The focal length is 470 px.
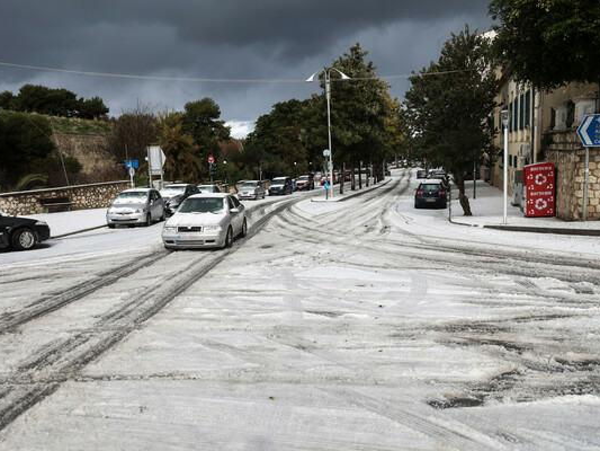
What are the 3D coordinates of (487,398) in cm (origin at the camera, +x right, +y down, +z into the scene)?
(171, 157, 429)

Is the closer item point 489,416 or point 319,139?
point 489,416

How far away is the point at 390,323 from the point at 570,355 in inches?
84.4

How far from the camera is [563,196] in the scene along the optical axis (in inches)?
641

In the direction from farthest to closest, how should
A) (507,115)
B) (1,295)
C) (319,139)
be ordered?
1. (319,139)
2. (507,115)
3. (1,295)

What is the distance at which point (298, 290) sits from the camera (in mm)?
8352

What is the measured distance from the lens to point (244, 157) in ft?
207

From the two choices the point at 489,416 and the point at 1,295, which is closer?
the point at 489,416

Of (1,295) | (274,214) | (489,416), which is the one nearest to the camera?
(489,416)

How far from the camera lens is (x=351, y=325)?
6.39 m

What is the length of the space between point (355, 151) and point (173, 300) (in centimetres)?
3392

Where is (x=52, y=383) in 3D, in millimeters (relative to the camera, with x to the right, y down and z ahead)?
(-2483, 1585, 4698)

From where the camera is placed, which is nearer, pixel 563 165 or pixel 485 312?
pixel 485 312

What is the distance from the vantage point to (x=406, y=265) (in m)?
10.4

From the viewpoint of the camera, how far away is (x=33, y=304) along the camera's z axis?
777 cm

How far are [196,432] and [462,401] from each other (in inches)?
91.9

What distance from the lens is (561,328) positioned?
6.08 metres

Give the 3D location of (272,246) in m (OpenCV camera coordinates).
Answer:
(-0.78, 0.60, 13.60)

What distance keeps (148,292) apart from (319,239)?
23.9 ft

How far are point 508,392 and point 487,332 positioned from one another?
1696 mm

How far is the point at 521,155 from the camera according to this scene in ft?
86.6

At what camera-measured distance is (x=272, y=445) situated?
3590 millimetres

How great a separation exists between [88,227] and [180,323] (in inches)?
591
